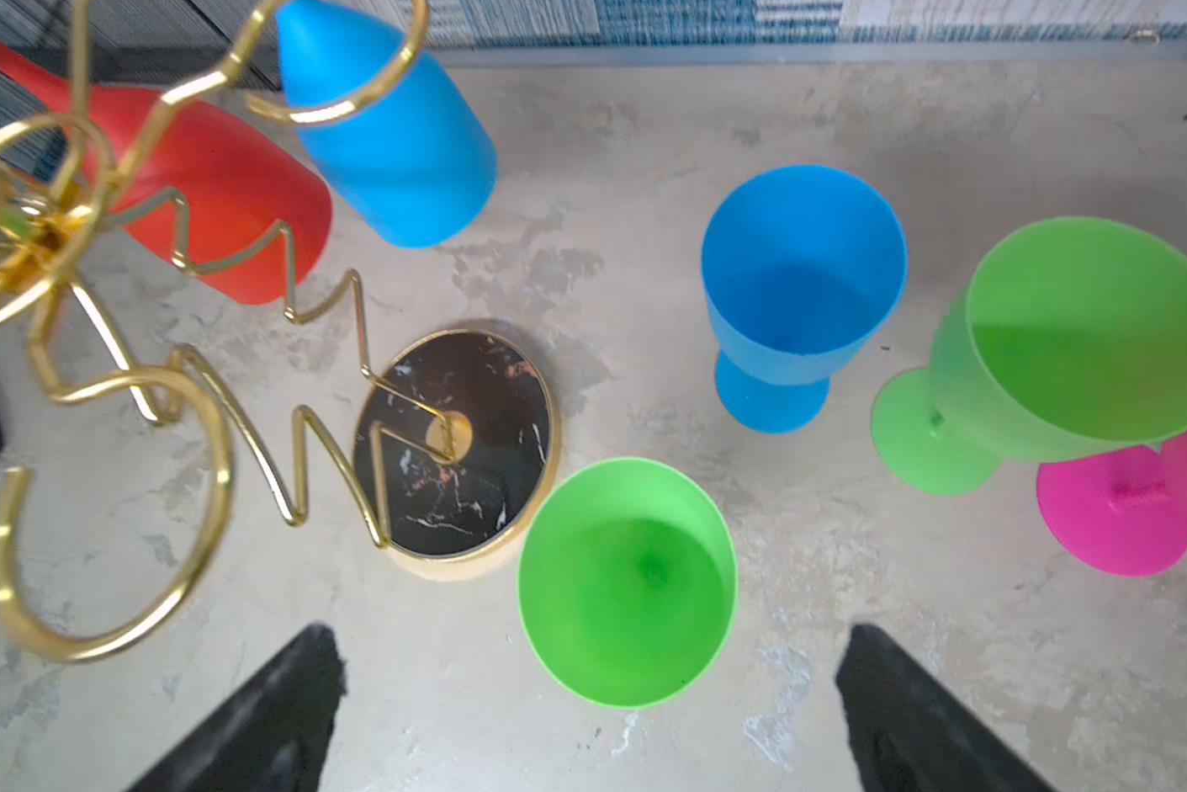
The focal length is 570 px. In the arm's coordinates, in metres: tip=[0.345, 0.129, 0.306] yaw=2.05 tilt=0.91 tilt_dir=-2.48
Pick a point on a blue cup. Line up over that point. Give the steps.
Blue cup: pixel (804, 249)
Spot straight below the gripper: (691, 627)
Gap right in the picture ≈ 0.078 m
Gap up in the picture ≈ 0.165 m
Picture right, in the arm's axes = (cos(yaw), sin(yaw)) = (cos(2.05), sin(2.05)) = (-0.461, 0.887)
Picture up, in the arm's axes = (-sin(yaw), cos(yaw)) = (-0.887, -0.461)
Move = gap right × picture right + gap up × picture up = 0.078 × (-0.461, 0.887) + 0.165 × (-0.887, -0.461) = (-0.182, -0.007) m
Goal = tip + move = (0.345, 0.129) + (-0.182, -0.007) = (0.163, 0.122) m
Distance to move = √((-0.182)² + (-0.007)²) = 0.182 m
Already lined up (within 0.02 m)? 0.182 ≥ 0.02, so no
